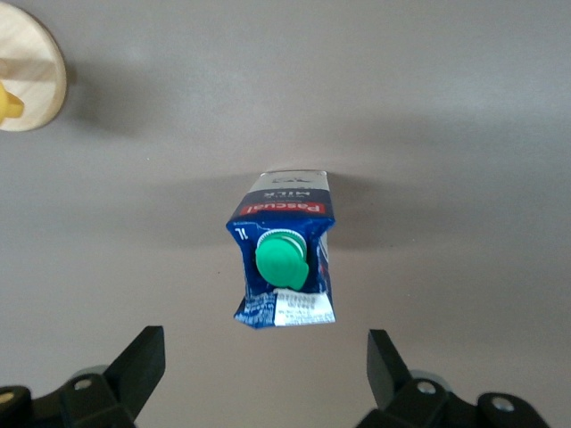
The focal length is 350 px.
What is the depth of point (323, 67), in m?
0.36
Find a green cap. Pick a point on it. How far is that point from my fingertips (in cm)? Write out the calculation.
Where the fingertips would meet: pixel (266, 348), depth ≈ 16.4 cm
Green cap: pixel (282, 249), depth ≈ 20.5 cm
Forward = object depth − fingertip depth = 20.5 − 16.4 = 4.1 cm
Right of the fingertips ≈ 0.7 cm
Down from the fingertips ≈ -4.4 cm
Distance = √(forward² + right² + down²) = √(4.1² + 0.7² + (-4.4)²) = 6.1 cm
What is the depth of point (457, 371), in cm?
45.9
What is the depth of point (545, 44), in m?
0.35
